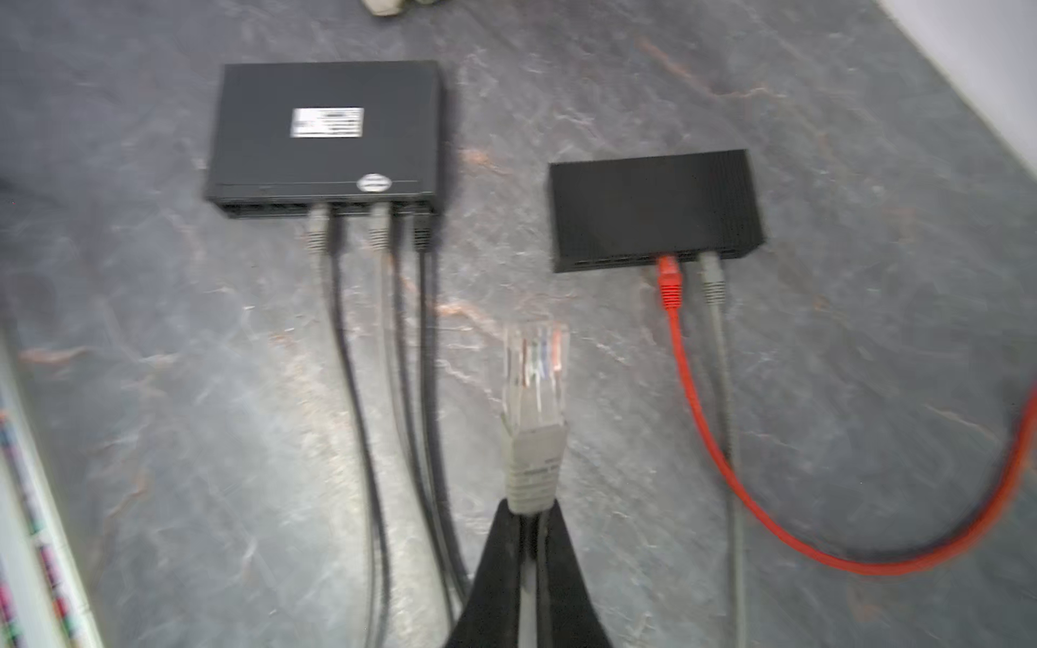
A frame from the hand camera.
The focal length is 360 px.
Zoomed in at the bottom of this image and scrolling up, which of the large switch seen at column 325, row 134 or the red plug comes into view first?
the red plug

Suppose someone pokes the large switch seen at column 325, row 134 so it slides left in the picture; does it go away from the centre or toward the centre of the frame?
away from the centre

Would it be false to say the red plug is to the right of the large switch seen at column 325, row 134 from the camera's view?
no

